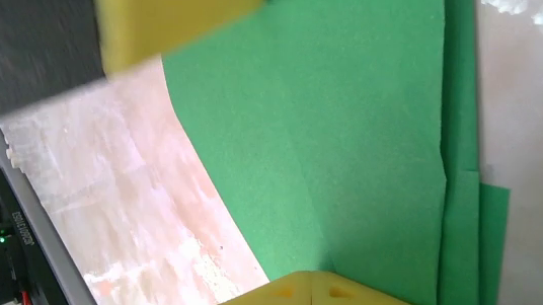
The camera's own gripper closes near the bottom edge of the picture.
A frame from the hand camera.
- TCP correction for the layered green sheet @ 326,108: 0.002 meters right / 0.042 meters up
- shift to point the gripper at the green paper @ 495,198: 0.028 meters right / 0.037 meters up
- distance camera to the green paper @ 495,198: 0.062 meters
- fingertip plane to the layered green sheet @ 326,108: 0.008 meters
